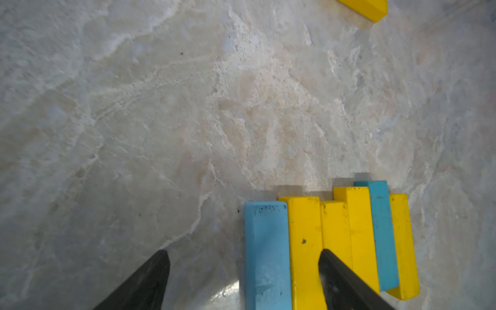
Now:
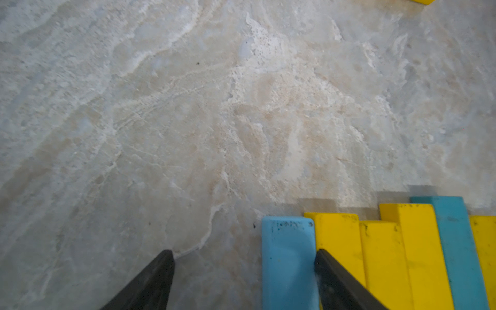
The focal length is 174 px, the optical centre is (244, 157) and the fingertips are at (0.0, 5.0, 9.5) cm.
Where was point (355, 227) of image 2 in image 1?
[317, 207]
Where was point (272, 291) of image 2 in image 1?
[254, 263]
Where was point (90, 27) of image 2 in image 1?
out of view
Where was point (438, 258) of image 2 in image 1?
[369, 225]
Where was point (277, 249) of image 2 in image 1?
[259, 229]
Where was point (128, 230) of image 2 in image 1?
[117, 222]
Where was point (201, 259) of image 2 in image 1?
[192, 243]
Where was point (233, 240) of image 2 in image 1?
[220, 224]
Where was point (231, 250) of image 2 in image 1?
[218, 232]
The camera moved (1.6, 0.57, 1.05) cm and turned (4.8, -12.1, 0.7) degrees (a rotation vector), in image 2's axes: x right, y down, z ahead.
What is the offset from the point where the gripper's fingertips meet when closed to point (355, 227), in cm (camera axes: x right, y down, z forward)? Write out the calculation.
In image 1: (317, 207)
Lens distortion: small
Without the rotation = (317, 207) rotated by (-4.8, 12.1, -0.7) degrees = (369, 229)
Parallax in x = 369 - 355 = 14 px
Pixels from centre = 369 - 244 = 125 px
Depth = (focal length * move right - pixels from centre * move ahead) / parallax = (174 * 1.6 - 125 * 1.05) / 14 = (278.4 - 131.25) / 14 = 147.15 / 14 = 10.5 cm
Right of the camera ~ 6.7 cm
Down from the camera ~ 3.9 cm
From the fingertips = (right, down, depth) - fingertips = (6.7, 3.9, 10.5) - (0.0, 5.0, 9.5) = (6.7, -1.1, 1.0) cm
Between the fingers? no
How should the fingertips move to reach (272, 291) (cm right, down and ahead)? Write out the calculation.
In image 1: (254, 263)
Lens distortion: small
Without the rotation = (254, 263) rotated by (-4.8, 12.1, -0.7) degrees = (295, 288)
Parallax in x = 295 - 272 = 23 px
Pixels from centre = 295 - 244 = 51 px
Depth = (focal length * move right - pixels from centre * move ahead) / parallax = (174 * 1.6 - 51 * 1.05) / 23 = (278.4 - 53.55) / 23 = 224.85 / 23 = 9.8 cm
Right of the camera ~ 1.6 cm
Down from the camera ~ 7.0 cm
From the fingertips = (right, down, depth) - fingertips = (1.6, 7.0, 9.8) - (0.0, 5.0, 9.5) = (1.6, 2.0, 0.3) cm
Between the fingers? no
